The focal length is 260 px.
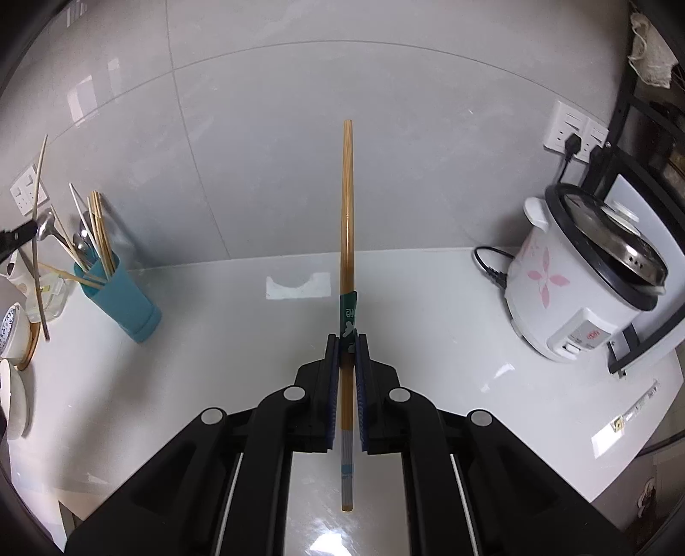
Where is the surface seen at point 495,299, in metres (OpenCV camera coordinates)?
(0.253, 0.036, 0.407)

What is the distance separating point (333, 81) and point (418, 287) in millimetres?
326

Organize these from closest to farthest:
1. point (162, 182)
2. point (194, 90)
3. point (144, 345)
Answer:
1. point (194, 90)
2. point (162, 182)
3. point (144, 345)

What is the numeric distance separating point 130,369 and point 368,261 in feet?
1.485

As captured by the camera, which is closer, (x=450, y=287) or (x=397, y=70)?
(x=397, y=70)

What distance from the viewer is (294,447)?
6.8cm

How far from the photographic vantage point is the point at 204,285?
41.0 centimetres

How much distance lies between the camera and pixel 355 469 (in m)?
0.250

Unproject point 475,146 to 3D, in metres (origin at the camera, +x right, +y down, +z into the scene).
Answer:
(0.178, -0.187, 0.309)

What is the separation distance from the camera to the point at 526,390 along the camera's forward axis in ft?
0.994

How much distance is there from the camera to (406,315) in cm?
38.6

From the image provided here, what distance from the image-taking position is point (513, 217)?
0.420m

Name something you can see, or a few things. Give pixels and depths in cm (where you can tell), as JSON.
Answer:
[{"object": "white rice cooker", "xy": [586, 278]}, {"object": "blue utensil holder", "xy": [122, 306]}, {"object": "white counter", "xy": [239, 342], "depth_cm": 35.0}, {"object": "black rack", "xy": [642, 171]}, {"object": "darker brown chopstick", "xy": [346, 205]}]

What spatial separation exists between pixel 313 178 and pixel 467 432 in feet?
1.118

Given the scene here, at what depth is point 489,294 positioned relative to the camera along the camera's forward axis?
41.3 cm

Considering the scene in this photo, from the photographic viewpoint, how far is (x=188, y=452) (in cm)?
5.2

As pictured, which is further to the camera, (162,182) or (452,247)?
(452,247)

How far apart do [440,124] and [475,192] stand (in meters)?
0.138
